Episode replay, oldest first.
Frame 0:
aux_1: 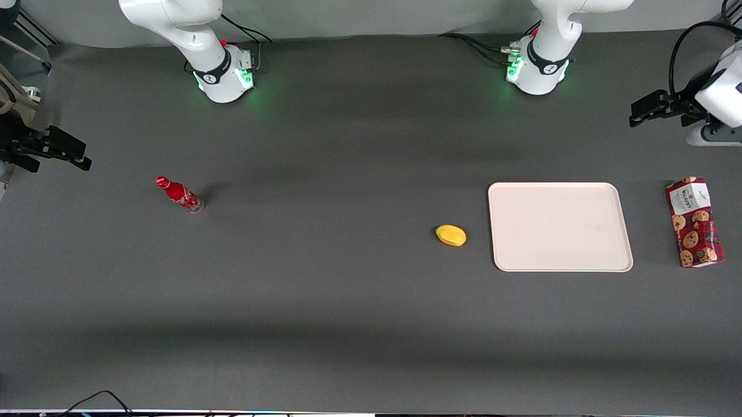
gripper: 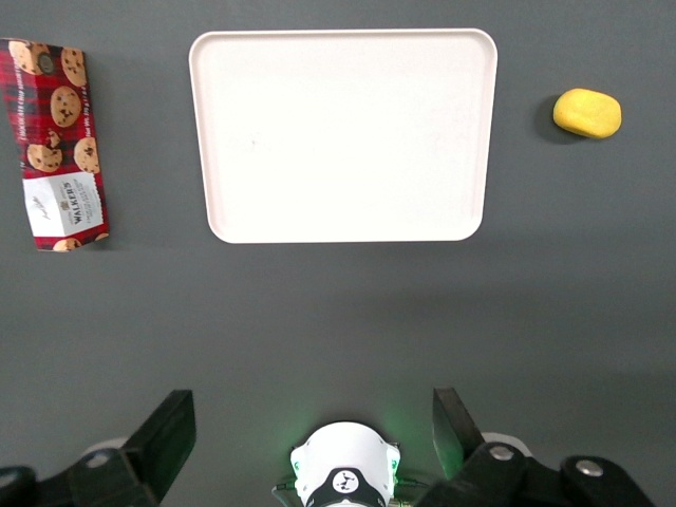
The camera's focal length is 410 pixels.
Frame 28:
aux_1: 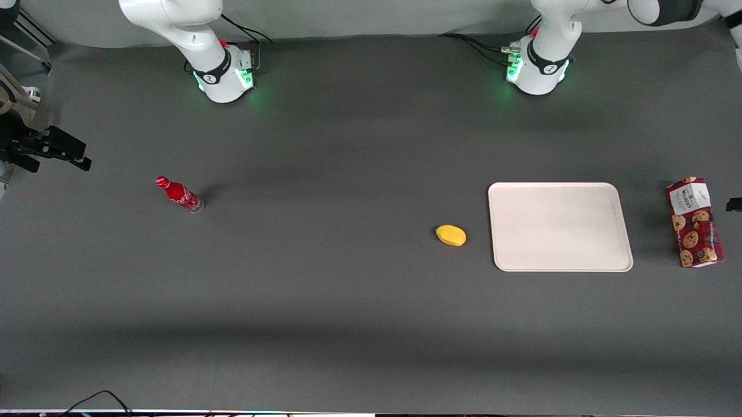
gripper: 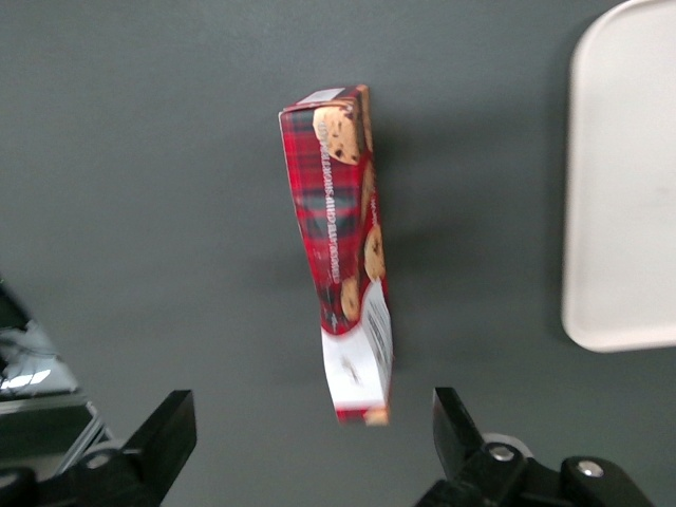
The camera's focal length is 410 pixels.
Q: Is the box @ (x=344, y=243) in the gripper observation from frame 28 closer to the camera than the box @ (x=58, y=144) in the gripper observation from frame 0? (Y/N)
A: Y
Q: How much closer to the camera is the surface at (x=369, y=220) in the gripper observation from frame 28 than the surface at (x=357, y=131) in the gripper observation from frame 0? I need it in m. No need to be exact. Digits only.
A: 0.24
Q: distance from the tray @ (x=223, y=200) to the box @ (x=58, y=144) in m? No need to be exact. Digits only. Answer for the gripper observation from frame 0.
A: 0.20
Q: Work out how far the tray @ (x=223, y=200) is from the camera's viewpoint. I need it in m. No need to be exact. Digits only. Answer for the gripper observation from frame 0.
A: 0.57
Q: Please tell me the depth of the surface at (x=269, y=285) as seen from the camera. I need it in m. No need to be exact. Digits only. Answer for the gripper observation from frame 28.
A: 0.38
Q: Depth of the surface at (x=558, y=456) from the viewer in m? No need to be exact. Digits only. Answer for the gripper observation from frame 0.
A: 0.71
